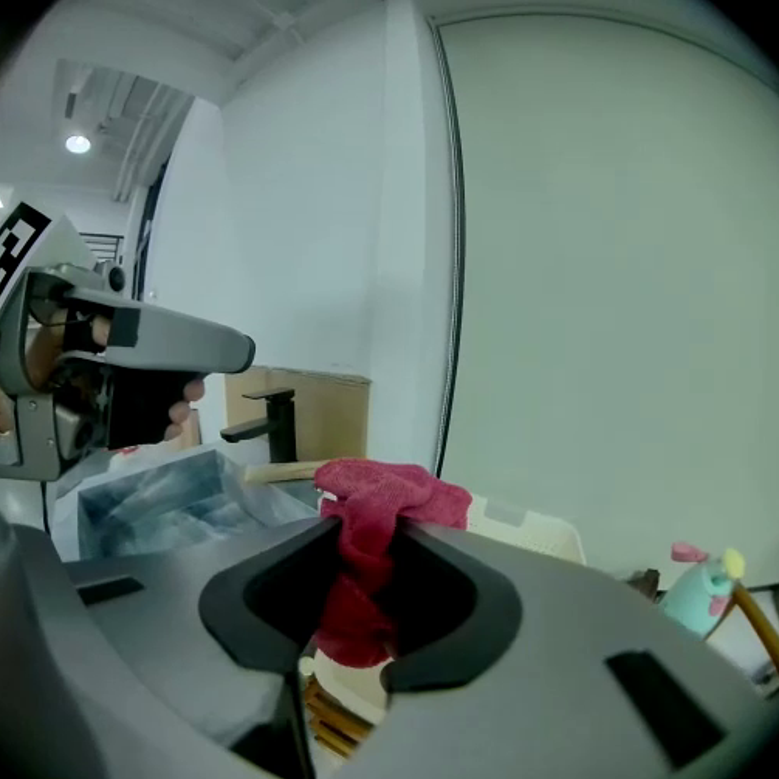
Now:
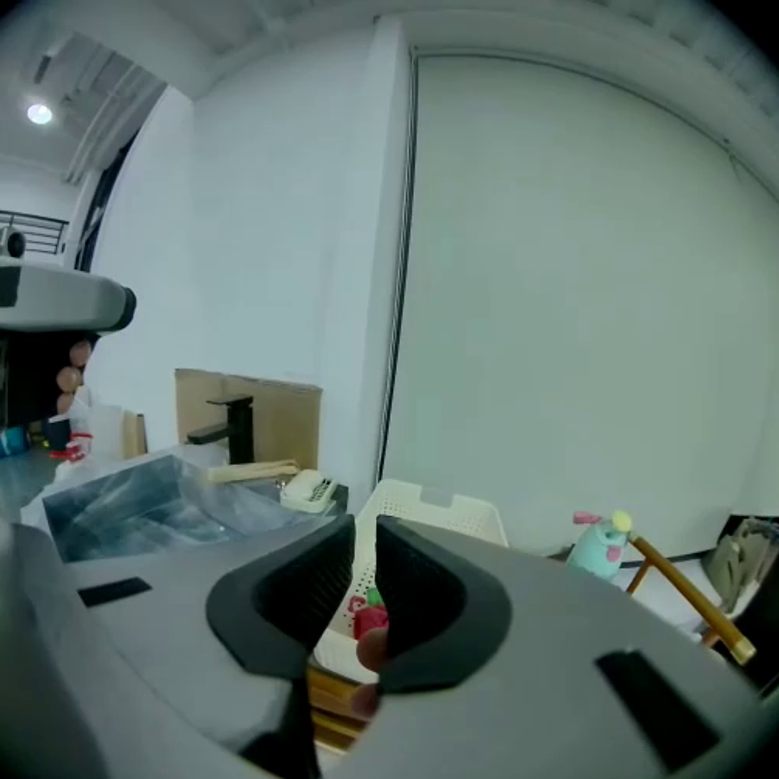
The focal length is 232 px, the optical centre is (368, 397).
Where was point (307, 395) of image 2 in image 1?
[354, 388]
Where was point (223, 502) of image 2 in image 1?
[262, 502]
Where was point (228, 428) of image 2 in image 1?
[268, 424]
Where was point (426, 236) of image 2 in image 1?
[483, 206]
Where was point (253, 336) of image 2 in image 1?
[297, 327]
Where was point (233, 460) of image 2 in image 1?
[274, 458]
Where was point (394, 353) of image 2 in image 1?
[454, 341]
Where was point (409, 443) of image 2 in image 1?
[471, 446]
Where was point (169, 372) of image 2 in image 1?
hidden
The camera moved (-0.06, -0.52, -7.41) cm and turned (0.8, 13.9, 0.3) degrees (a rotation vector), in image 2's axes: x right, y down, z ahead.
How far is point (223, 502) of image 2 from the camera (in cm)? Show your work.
In image 1: (262, 502)
Lens distortion: too large to triangulate
Depth by eye ≈ 45.0 cm
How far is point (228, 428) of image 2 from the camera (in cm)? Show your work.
In image 1: (268, 424)
Lens distortion: too large to triangulate
Depth by eye ≈ 44.0 cm
